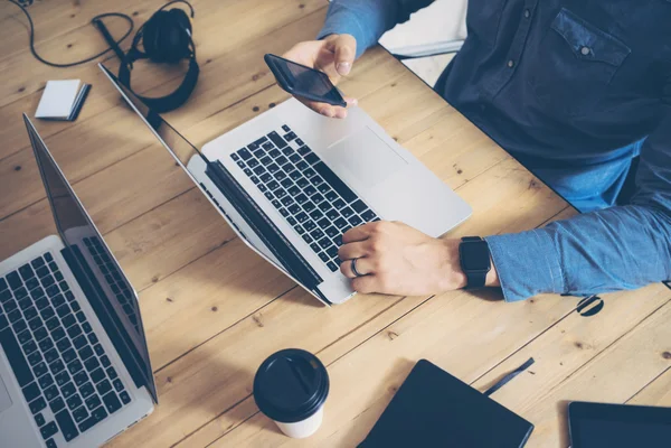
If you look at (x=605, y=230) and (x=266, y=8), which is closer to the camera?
(x=605, y=230)

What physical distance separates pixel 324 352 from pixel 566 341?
14.6 inches

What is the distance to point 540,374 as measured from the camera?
0.77 meters

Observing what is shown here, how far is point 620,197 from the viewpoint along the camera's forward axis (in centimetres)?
114

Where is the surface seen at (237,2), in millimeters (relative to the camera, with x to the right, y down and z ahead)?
(-228, -515, 1213)

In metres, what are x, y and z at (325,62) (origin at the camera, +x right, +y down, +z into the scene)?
(-0.02, -0.33, 1.06)

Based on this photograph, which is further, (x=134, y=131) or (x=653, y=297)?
(x=134, y=131)

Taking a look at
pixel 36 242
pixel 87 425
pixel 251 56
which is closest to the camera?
pixel 87 425

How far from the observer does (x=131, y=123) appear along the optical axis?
1.06 m

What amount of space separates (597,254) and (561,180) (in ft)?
1.10

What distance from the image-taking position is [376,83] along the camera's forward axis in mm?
1076

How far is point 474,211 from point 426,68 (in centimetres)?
164

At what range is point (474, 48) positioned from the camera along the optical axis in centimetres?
119

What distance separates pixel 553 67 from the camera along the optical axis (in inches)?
38.9

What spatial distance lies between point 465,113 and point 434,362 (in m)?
0.66

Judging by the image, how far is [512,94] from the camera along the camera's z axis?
1.10 m

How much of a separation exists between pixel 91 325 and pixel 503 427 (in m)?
0.64

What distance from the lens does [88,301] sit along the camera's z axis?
0.84 meters

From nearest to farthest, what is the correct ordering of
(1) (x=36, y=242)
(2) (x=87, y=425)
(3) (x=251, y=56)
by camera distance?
1. (2) (x=87, y=425)
2. (1) (x=36, y=242)
3. (3) (x=251, y=56)

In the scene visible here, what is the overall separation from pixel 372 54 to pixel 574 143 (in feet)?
1.50

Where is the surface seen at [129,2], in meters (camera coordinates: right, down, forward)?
(-0.49, -0.52, 1.22)

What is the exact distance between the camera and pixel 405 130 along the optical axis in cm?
101

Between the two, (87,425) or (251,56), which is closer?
(87,425)
